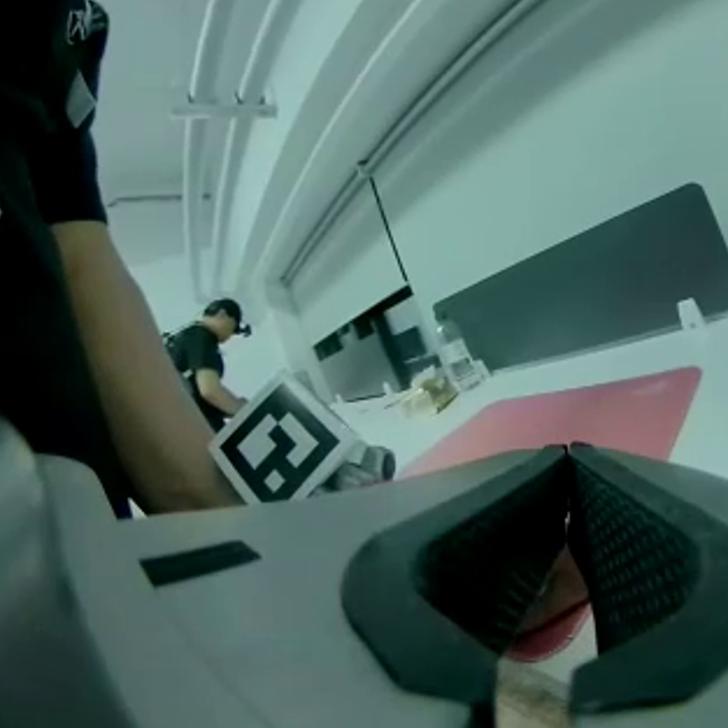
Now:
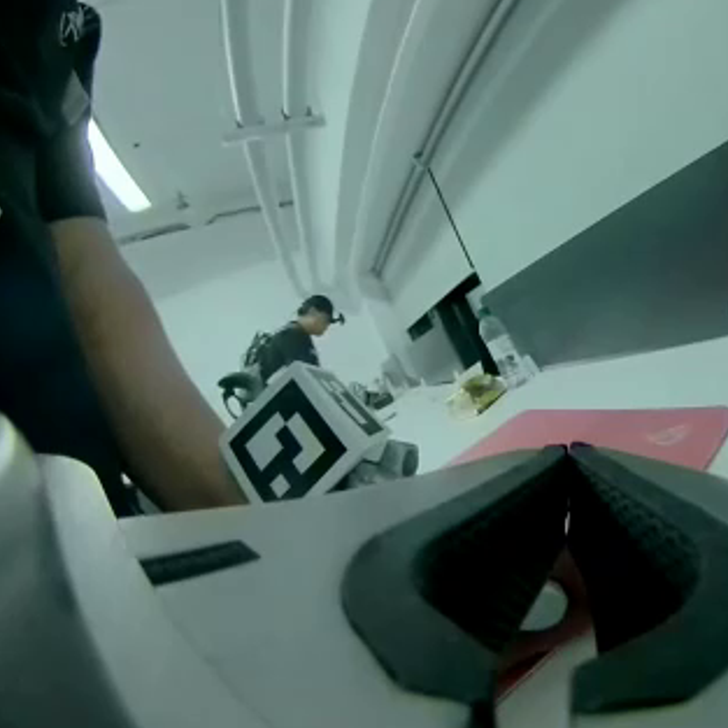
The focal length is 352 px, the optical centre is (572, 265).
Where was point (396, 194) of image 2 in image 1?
[327, 201]
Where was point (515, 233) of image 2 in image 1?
[458, 250]
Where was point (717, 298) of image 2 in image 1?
[663, 302]
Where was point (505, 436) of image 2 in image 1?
[477, 431]
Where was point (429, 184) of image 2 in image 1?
[368, 193]
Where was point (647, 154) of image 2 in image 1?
[598, 190]
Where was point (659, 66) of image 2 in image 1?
[617, 120]
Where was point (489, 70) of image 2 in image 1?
[456, 96]
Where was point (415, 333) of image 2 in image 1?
[321, 350]
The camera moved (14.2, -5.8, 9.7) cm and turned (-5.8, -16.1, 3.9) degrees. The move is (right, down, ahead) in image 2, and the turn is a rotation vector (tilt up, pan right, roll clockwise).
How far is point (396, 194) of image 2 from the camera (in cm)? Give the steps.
Same point in image 1: (327, 201)
Lens distortion: too large to triangulate
Estimated depth ≈ 180.0 cm
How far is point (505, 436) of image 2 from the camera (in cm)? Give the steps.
Same point in image 1: (477, 431)
Lens distortion: too large to triangulate
Estimated depth ≈ 54.9 cm
